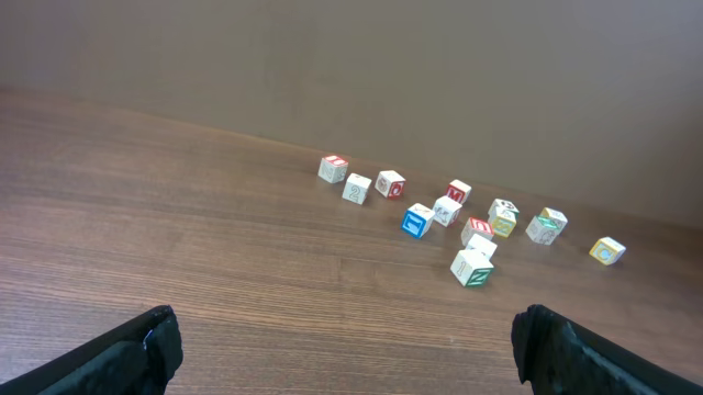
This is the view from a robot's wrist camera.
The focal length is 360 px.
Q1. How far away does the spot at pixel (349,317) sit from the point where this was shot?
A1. It's 322 millimeters away.

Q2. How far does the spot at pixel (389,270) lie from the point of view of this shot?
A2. 394 millimeters.

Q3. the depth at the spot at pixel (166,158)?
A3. Looks like 475 millimeters.

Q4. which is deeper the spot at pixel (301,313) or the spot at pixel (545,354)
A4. The farther one is the spot at pixel (301,313).

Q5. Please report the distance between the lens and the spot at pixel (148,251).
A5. Its depth is about 326 millimeters.

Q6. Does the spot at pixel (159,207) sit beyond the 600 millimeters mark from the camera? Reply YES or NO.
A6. NO

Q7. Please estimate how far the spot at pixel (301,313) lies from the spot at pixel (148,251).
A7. Somewhere around 152 millimeters.

